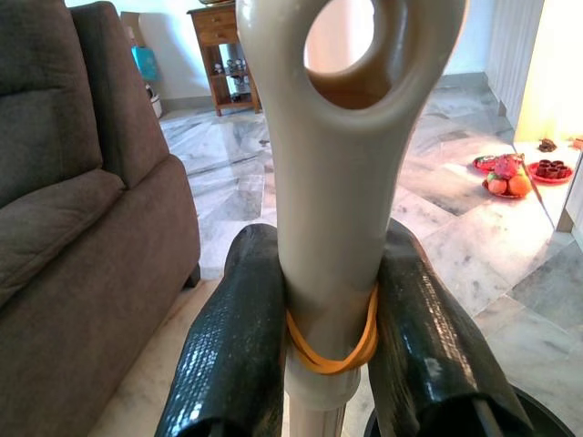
### closest to cam between point (527, 232) and point (84, 389)?
A. point (84, 389)
B. point (527, 232)
A

### Find the real distance, not the image one, between point (486, 297) and point (84, 389).
A. 59.7 centimetres
B. 102.2 centimetres
C. 34.8 centimetres
D. 175.0 centimetres
B

### So how far away from us is point (360, 279) in this picture?
A. 23.2 centimetres
B. 10.4 centimetres
C. 7.0 centimetres
D. 15.6 centimetres
C

### What's the range from the camera to point (298, 25)?
A. 26.2 centimetres
B. 13.8 centimetres
C. 7.2 centimetres
D. 49.9 centimetres
C

### Along the viewing direction, how far away is point (115, 188)?
A. 55.5 centimetres
B. 24.0 centimetres
C. 36.5 centimetres
D. 84.4 centimetres
D

